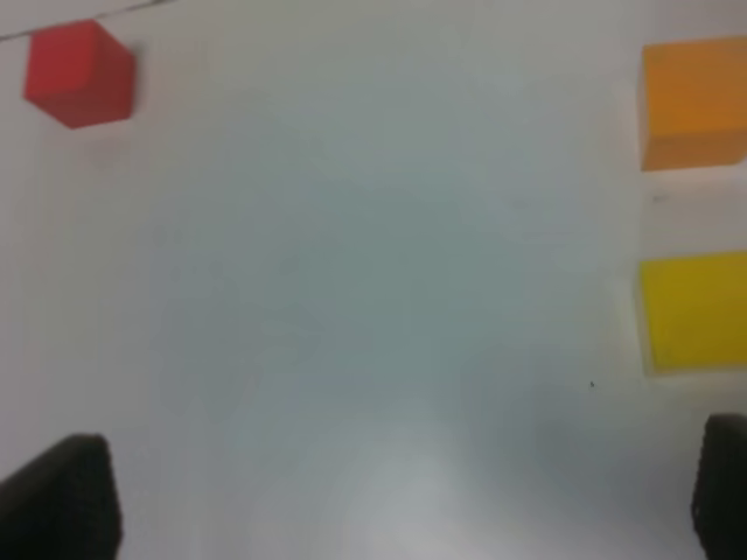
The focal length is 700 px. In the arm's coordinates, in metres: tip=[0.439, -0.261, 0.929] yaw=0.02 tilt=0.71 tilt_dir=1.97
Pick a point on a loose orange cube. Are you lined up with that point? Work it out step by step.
Loose orange cube: at (693, 102)
Where the gripper would land if lowered vertically: (518, 468)
Gap right in the picture ≈ 0.080 m
Gap up in the picture ≈ 0.140 m
Picture right, in the arm's axes = (cos(yaw), sin(yaw)) = (cos(0.02), sin(0.02)) = (1.000, 0.020)
Picture up, in the arm's axes = (-sin(yaw), cos(yaw)) = (-0.020, 1.000)
Move = gap right × picture right + gap up × picture up = 0.080 × (1.000, 0.020) + 0.140 × (-0.020, 1.000) = (0.077, 0.142) m
New position = tip + move = (0.439, -0.261) + (0.077, 0.142) = (0.516, -0.119) m
Length of the move = √(0.077² + 0.142²) = 0.162 m
Lined up (within 0.02 m)? 0.162 ≥ 0.02, so no
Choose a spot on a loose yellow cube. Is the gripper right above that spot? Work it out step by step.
Loose yellow cube: at (693, 309)
Where the gripper would land if lowered vertically: (518, 468)
Gap right in the picture ≈ 0.070 m
Gap up in the picture ≈ 0.057 m
Picture right, in the arm's axes = (cos(yaw), sin(yaw)) = (cos(0.02), sin(0.02)) = (1.000, 0.020)
Picture up, in the arm's axes = (-sin(yaw), cos(yaw)) = (-0.020, 1.000)
Move = gap right × picture right + gap up × picture up = 0.070 × (1.000, 0.020) + 0.057 × (-0.020, 1.000) = (0.069, 0.058) m
New position = tip + move = (0.439, -0.261) + (0.069, 0.058) = (0.508, -0.203) m
Length of the move = √(0.069² + 0.058²) = 0.090 m
Lined up (within 0.02 m)? 0.090 ≥ 0.02, so no
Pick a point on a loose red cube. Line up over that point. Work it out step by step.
Loose red cube: at (79, 72)
Where the gripper would land if lowered vertically: (518, 468)
Gap right in the picture ≈ -0.205 m
Gap up in the picture ≈ 0.197 m
Picture right, in the arm's axes = (cos(yaw), sin(yaw)) = (cos(0.02), sin(0.02)) = (1.000, 0.020)
Picture up, in the arm's axes = (-sin(yaw), cos(yaw)) = (-0.020, 1.000)
Move = gap right × picture right + gap up × picture up = -0.205 × (1.000, 0.020) + 0.197 × (-0.020, 1.000) = (-0.209, 0.193) m
New position = tip + move = (0.439, -0.261) + (-0.209, 0.193) = (0.230, -0.068) m
Length of the move = √((-0.209)² + 0.193²) = 0.284 m
Already lined up (within 0.02 m)? 0.284 ≥ 0.02, so no
